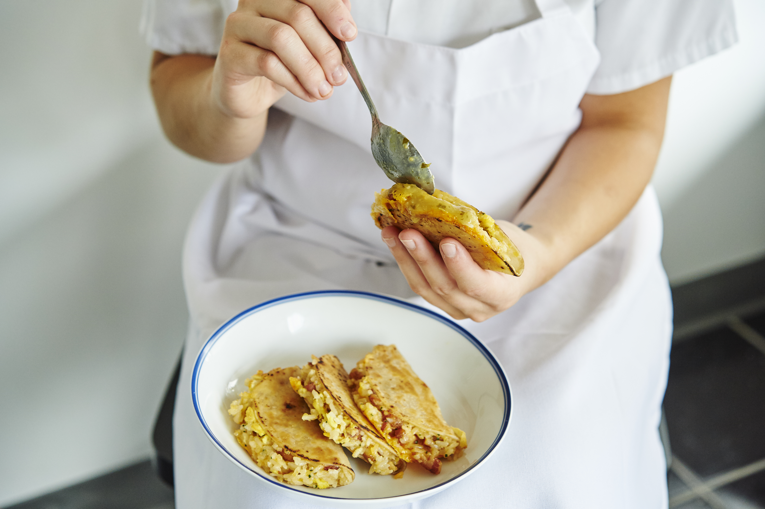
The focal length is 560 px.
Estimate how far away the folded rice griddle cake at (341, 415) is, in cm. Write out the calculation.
Edge pixels: (311, 355), (388, 474)
True size ~ 14.9 cm
Size in pixels = sqrt((388 - 311)**2 + (474 - 355)**2) = 142 px
Depth = focal length * true size / size in pixels = 560 * 14.9 / 142 = 58.8 cm
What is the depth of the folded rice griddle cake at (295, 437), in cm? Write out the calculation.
Edge pixels: (258, 370), (323, 488)
True size ~ 13.9 cm
Size in pixels = sqrt((323 - 258)**2 + (488 - 370)**2) = 135 px
Depth = focal length * true size / size in pixels = 560 * 13.9 / 135 = 57.7 cm
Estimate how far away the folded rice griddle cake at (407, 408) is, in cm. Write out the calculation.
Edge pixels: (367, 354), (452, 459)
True size ~ 14.8 cm
Size in pixels = sqrt((452 - 367)**2 + (459 - 354)**2) = 135 px
Depth = focal length * true size / size in pixels = 560 * 14.8 / 135 = 61.4 cm
